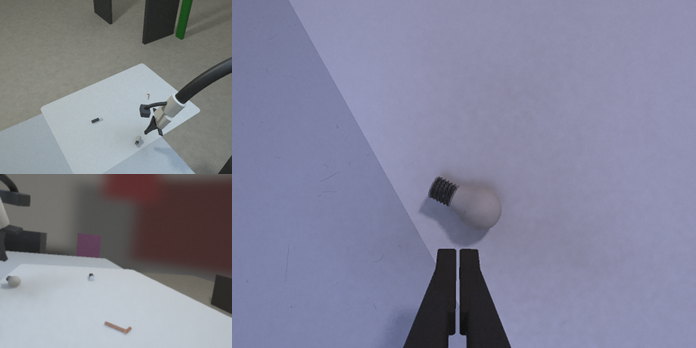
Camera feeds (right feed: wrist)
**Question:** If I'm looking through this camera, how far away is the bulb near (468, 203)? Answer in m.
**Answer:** 0.145

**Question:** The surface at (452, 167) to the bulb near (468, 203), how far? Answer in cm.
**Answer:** 3.5

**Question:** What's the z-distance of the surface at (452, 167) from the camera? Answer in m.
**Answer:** 0.173

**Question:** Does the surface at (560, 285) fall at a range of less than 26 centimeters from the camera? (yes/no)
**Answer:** yes

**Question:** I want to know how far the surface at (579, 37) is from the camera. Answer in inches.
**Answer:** 7.2

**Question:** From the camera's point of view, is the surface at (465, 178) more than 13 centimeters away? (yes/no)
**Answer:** yes

